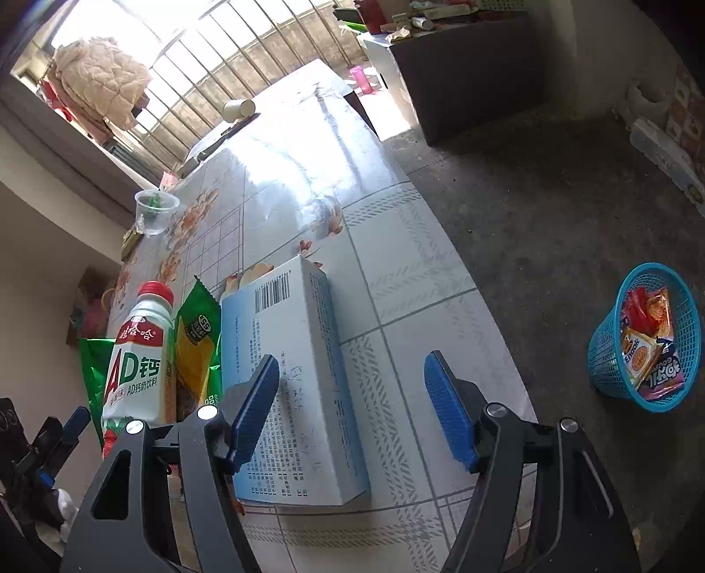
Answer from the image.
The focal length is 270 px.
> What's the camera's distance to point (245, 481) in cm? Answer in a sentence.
From where the picture was taken, point (245, 481) is about 10.2 centimetres away.
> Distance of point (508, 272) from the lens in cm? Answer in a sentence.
Point (508, 272) appears at a camera distance of 56.7 centimetres.
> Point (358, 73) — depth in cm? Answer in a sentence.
Seen from the camera, point (358, 73) lies at a depth of 109.4 centimetres.
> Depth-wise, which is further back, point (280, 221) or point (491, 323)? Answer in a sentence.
For point (280, 221) versus point (491, 323), the deeper object is point (280, 221).
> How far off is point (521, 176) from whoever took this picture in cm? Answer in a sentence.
The distance from the camera to point (521, 176) is 63.5 centimetres.
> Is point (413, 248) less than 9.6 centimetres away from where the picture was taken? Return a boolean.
false
